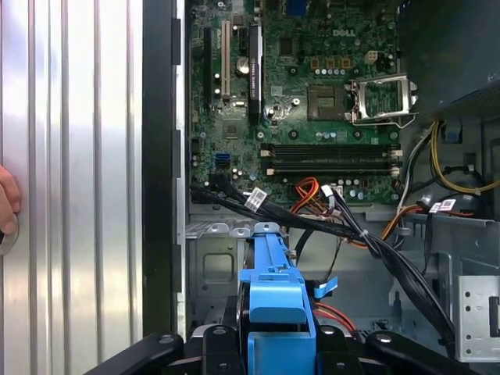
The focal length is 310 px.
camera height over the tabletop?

378 mm

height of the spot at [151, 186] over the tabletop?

176 mm

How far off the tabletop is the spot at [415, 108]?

41 mm

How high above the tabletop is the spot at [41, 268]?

0 mm

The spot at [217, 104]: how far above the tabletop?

18 mm

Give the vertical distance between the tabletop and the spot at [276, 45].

16 mm

